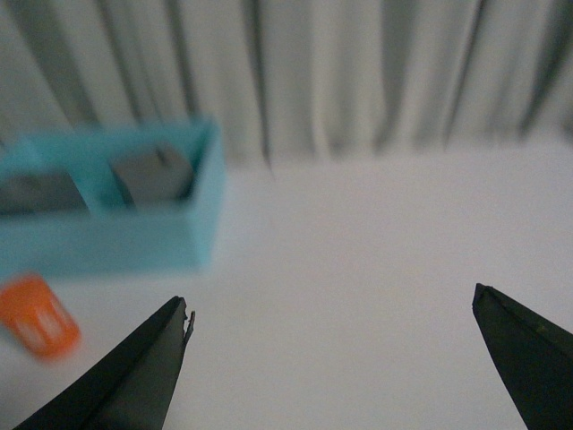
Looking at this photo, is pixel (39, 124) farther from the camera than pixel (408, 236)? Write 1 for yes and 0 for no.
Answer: 1
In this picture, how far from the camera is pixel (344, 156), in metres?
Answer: Around 0.635 m.
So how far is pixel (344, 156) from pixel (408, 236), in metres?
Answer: Around 0.220 m.
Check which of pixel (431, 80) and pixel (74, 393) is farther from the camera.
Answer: Pixel (431, 80).
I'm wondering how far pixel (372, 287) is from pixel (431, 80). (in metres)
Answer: Around 0.362 m.
